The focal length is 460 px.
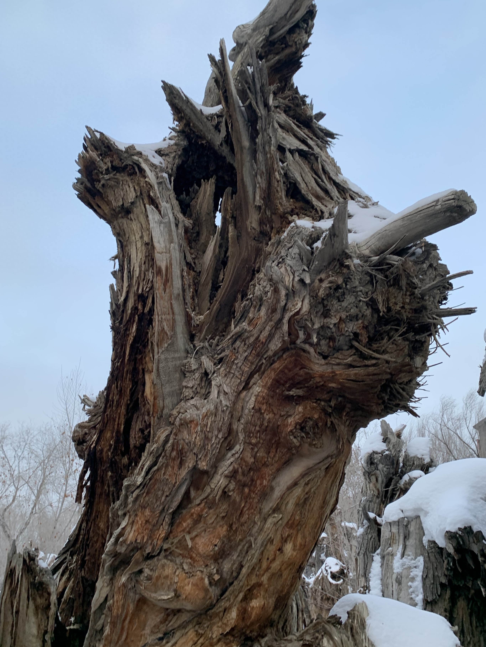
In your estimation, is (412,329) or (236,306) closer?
(412,329)

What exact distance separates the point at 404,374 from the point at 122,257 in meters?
2.25

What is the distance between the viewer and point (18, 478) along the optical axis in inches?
726

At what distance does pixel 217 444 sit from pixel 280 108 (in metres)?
3.09

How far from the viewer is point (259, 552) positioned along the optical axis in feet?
8.06

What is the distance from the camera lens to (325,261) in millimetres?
2569

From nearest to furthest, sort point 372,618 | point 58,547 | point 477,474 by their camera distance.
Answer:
point 372,618
point 477,474
point 58,547

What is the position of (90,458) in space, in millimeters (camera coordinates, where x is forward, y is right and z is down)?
(3172, -1039, 921)

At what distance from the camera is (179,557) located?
2.40 metres

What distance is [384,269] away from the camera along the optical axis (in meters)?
2.57

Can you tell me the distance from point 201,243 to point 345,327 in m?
1.73

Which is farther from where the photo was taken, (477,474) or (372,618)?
(477,474)

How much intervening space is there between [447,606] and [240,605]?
10.4 ft

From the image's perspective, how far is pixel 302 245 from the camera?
263 centimetres

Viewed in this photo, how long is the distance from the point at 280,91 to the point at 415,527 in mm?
4871

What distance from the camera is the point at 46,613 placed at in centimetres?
272

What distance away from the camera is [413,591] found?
482 cm

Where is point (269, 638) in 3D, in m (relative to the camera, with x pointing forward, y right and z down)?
(2.47, 0.14, 1.67)

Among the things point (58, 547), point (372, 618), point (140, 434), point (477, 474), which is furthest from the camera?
point (58, 547)

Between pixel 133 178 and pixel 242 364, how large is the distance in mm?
1813

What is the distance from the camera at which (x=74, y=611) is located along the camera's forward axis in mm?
2936

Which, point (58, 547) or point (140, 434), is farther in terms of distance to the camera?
point (58, 547)

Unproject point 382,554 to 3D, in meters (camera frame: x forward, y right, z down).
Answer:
(5.62, 1.70, 2.82)
